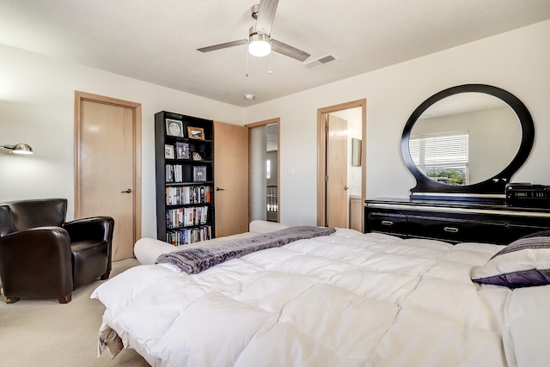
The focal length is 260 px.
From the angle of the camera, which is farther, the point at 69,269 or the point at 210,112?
the point at 210,112

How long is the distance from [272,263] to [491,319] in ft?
2.98

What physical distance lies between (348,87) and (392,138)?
99 centimetres

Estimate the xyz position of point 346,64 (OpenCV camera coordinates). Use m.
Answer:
(0.88, -1.46, 3.15)

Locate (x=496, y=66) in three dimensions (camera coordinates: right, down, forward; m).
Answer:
(2.21, -1.17, 2.57)

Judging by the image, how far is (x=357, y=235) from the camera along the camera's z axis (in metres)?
2.07

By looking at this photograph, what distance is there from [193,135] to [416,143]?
3.14 m

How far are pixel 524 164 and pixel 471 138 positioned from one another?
502mm

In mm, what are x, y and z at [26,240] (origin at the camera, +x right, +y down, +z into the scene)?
(-2114, 482, 2186)

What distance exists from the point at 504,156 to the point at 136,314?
10.8 feet

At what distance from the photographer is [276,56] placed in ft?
9.63

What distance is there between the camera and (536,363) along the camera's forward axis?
53 centimetres

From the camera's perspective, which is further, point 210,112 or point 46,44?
point 210,112

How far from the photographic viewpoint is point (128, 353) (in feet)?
5.15

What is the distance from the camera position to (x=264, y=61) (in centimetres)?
306

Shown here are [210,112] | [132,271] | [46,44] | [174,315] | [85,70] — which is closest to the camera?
[174,315]

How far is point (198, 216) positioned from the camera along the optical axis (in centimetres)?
416

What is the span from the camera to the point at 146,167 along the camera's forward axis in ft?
12.3

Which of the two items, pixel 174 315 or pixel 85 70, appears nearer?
pixel 174 315

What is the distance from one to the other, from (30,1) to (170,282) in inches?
100.0

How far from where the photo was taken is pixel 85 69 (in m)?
3.19

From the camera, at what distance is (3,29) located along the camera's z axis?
2.42 meters

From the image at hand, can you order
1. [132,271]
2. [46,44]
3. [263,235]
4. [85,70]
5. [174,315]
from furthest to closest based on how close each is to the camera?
[85,70], [46,44], [263,235], [132,271], [174,315]
